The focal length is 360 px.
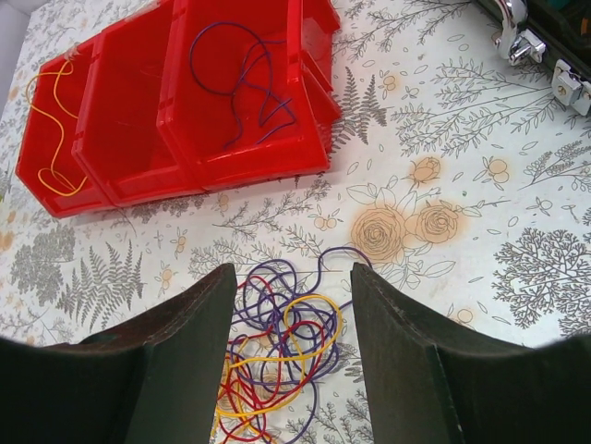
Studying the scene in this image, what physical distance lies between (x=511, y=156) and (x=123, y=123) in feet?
1.168

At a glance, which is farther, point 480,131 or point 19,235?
point 19,235

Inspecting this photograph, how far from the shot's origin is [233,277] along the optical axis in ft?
0.463

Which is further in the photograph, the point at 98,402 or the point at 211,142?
the point at 211,142

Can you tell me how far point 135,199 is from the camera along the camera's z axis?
0.357m

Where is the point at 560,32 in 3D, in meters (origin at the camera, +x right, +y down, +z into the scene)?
(0.146, -0.106, 0.197)

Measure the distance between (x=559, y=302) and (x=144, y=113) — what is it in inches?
16.13

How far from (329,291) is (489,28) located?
0.725 ft

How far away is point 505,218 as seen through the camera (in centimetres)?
22.3

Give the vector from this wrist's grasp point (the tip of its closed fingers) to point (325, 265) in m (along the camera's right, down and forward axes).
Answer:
(0.024, 0.011, 0.126)

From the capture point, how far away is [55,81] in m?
0.426

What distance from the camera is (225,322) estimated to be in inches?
5.02

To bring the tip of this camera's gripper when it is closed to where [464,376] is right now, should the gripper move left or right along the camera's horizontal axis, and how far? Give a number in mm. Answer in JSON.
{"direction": "right", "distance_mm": 25}

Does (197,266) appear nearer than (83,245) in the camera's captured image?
Yes

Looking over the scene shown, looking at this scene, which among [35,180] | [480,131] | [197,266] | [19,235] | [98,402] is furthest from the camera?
[19,235]

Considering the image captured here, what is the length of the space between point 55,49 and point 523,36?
71.4 cm

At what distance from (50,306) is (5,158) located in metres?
0.340

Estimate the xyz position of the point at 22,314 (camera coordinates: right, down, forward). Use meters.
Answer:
(-0.361, 0.116, 0.473)

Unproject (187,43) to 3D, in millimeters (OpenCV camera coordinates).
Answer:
(-91, -153, 302)

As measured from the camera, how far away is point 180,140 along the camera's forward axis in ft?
0.952

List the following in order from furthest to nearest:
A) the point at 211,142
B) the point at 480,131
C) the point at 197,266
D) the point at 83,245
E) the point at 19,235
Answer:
1. the point at 19,235
2. the point at 83,245
3. the point at 197,266
4. the point at 211,142
5. the point at 480,131

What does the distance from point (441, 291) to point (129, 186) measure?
294 mm

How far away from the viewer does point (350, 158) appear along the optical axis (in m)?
0.286

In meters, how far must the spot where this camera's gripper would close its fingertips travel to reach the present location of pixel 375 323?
0.052

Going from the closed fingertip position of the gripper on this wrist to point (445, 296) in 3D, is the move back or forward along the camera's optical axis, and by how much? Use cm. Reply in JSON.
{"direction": "forward", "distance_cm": 8.0}

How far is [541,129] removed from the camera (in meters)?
0.224

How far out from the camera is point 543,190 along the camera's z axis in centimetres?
21.6
